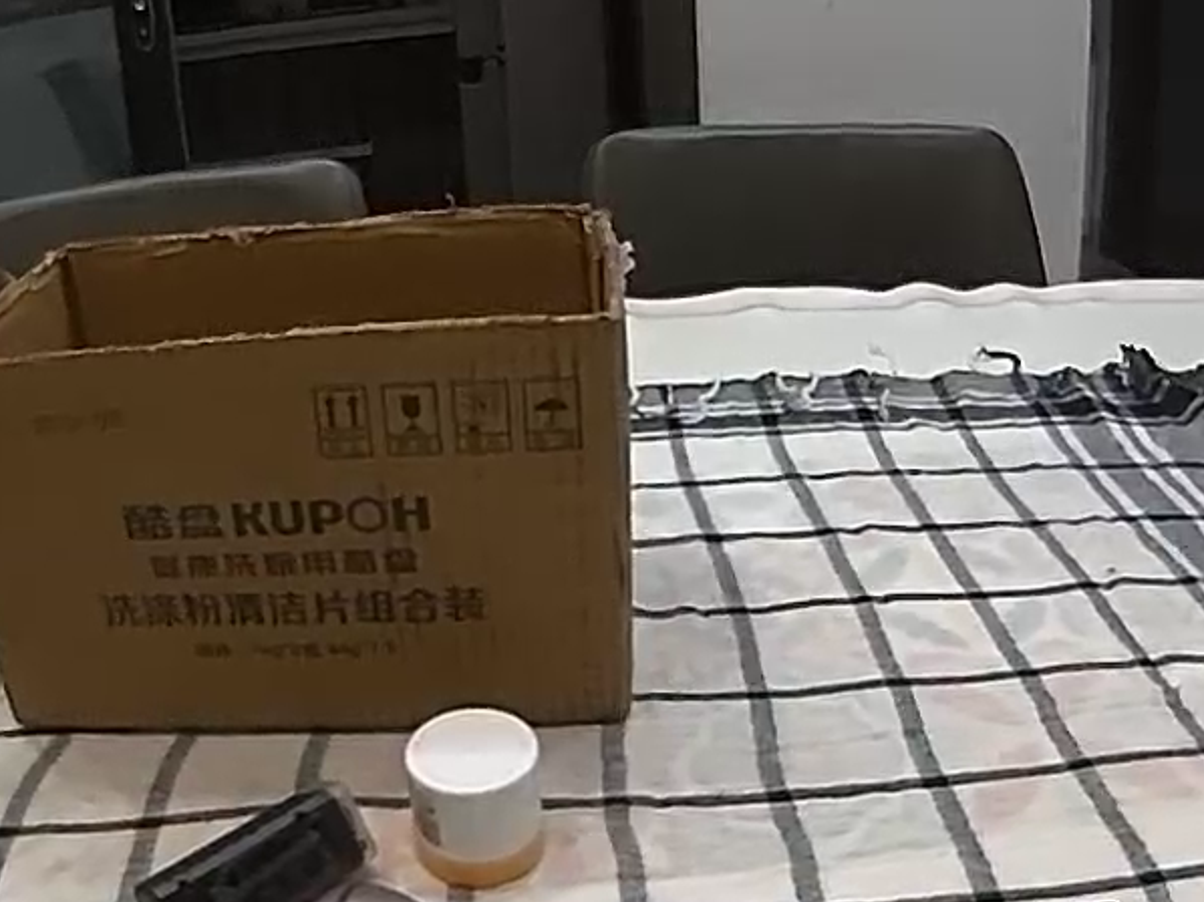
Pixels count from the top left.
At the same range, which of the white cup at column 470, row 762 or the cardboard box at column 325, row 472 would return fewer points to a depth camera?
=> The white cup.
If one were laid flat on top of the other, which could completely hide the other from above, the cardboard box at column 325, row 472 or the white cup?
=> The cardboard box.
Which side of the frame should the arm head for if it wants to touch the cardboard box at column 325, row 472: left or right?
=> Left.
